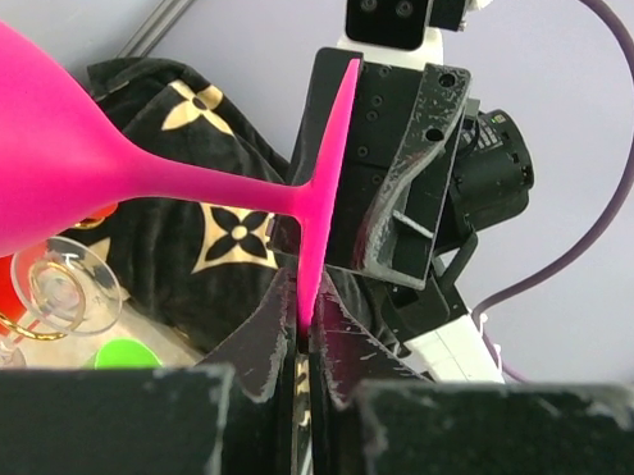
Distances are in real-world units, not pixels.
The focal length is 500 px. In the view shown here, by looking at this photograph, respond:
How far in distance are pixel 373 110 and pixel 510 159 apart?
0.111m

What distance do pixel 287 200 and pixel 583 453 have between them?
0.320ft

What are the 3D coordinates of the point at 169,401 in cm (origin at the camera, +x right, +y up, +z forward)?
(-1.0, -1.1, 3.3)

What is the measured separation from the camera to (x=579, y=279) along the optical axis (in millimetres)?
847

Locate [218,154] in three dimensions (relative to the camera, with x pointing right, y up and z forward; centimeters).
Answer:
(-14.9, 12.5, 74.5)

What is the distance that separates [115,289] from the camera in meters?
0.318

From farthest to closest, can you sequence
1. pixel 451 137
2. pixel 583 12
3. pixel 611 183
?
pixel 611 183 → pixel 583 12 → pixel 451 137

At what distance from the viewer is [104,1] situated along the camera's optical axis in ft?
2.236

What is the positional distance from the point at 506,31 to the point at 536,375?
1.972 ft

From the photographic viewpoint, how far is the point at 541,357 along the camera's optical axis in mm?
912

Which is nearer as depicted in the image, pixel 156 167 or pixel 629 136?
pixel 156 167

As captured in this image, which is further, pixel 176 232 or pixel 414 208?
pixel 176 232

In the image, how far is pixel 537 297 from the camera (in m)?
0.872

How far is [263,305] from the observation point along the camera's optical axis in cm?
11.4

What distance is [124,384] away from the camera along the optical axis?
0.110ft

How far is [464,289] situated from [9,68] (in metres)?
0.858

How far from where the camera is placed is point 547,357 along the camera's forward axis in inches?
35.83

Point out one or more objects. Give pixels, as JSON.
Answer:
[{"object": "pink wine glass", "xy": [3, 151]}]
